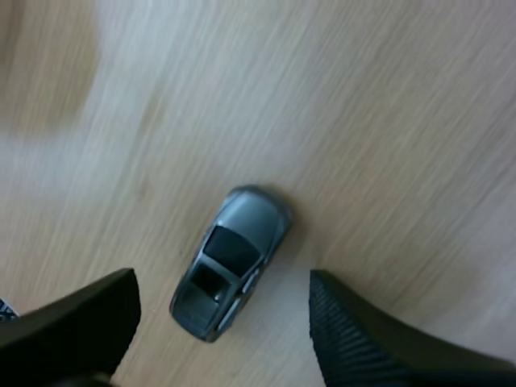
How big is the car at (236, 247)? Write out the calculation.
Real size ~ 6.2 cm
Edges: (189, 332), (269, 190)
Apparent size = sqrt((269 - 189)**2 + (332 - 190)**2) = 163 px
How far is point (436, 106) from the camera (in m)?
0.096
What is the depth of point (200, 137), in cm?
12.7
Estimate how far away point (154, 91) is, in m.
0.132
